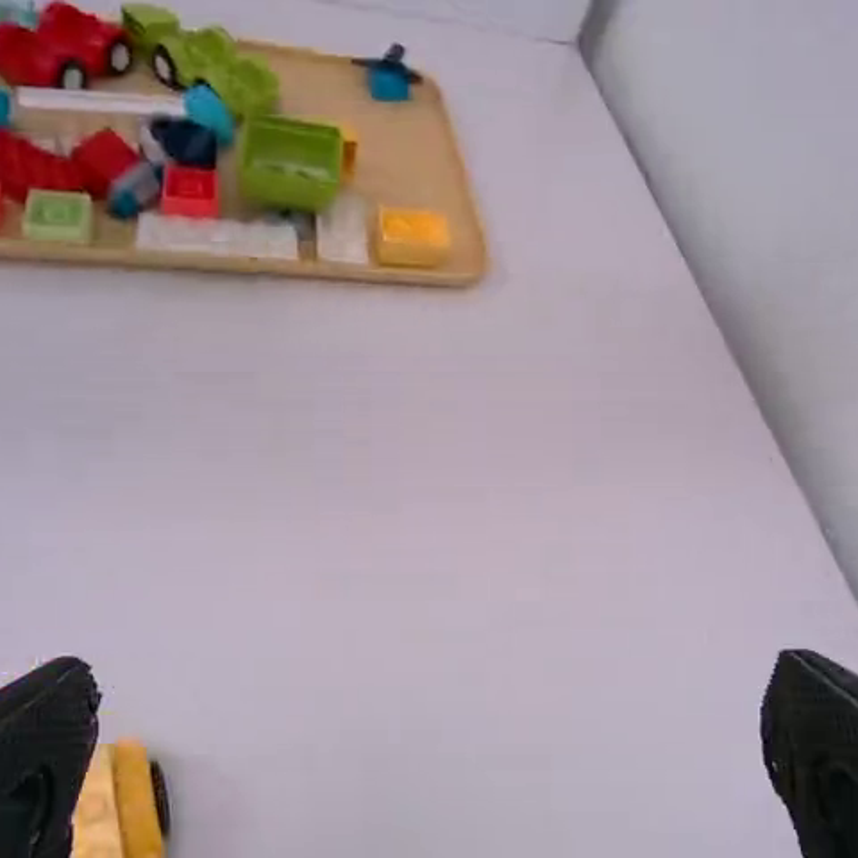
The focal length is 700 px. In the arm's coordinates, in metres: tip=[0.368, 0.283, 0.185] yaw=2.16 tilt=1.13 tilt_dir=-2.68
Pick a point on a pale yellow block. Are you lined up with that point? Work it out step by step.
Pale yellow block: at (140, 832)
Where the gripper would land if lowered straight down: below the image
Gap right in the image ~ -0.056 m
Gap up in the image ~ 0.008 m
Image right, in the arm's axes = (cos(yaw), sin(yaw)) = (cos(2.16), sin(2.16)) = (-0.556, 0.831)
Image up, in the arm's axes = (-sin(yaw), cos(yaw)) = (-0.831, -0.556)
Move = gap right * image right + gap up * image up = -0.056 * (-0.556, 0.831) + 0.008 * (-0.831, -0.556) = (0.024, -0.051) m
Goal = tip + move = (0.368, 0.283) + (0.024, -0.051) = (0.392, 0.232) m
Length of the move = sqrt(0.024**2 + (-0.051)**2) = 0.056 m
Lined up (within 0.02 m)? 0.056 >= 0.02, so no
